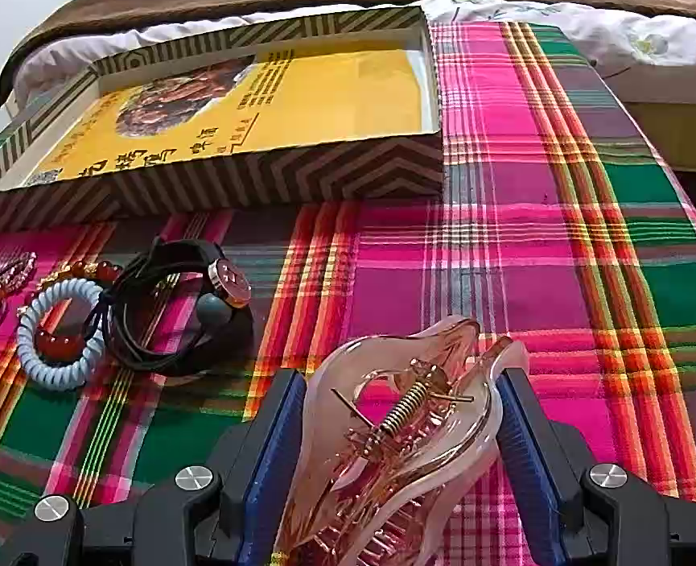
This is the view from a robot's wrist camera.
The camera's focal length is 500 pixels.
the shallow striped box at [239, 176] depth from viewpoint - 0.236 meters.
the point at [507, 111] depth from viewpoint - 0.291 meters.
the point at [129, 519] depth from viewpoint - 0.072 meters.
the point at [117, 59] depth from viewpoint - 0.416 meters.
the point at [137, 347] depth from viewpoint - 0.172 meters.
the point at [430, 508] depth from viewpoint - 0.107 meters.
